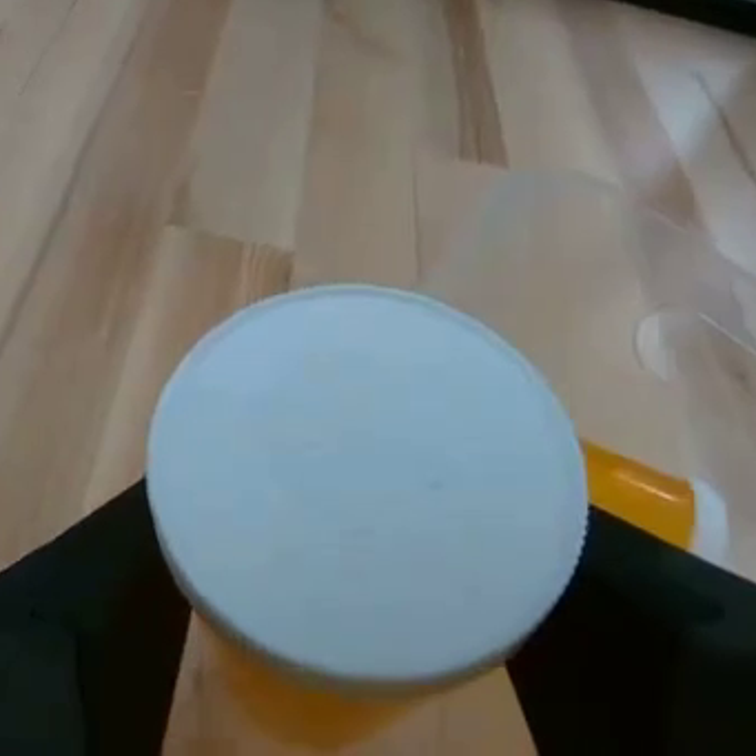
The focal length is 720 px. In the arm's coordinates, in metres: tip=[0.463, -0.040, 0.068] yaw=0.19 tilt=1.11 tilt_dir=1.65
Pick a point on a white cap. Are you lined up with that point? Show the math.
White cap: pixel (369, 479)
Going straight down, the gripper lands at: (340, 490)
Offset right in the image ≈ -0.008 m (as if seen from straight overhead; perspective puts the point's pixel right of the landing spot)
Offset up in the image ≈ -0.019 m
Image right, in the arm's axes = (cos(yaw), sin(yaw)) = (cos(0.19), sin(0.19)) = (0.982, 0.189)
Image up, in the arm's axes = (-sin(yaw), cos(yaw)) = (-0.189, 0.982)
Move = offset right × image right + offset up × image up = -0.008 × (0.982, 0.189) + (-0.019) × (-0.189, 0.982) = (-0.004, -0.020) m
Goal = tip + move = (0.463, -0.040) + (-0.004, -0.020) = (0.459, -0.060) m
Distance to move = √((-0.004)² + (-0.020)²) = 0.02040 m
Lined up (within 0.02 m)? 0.02040 ≥ 0.02, so no
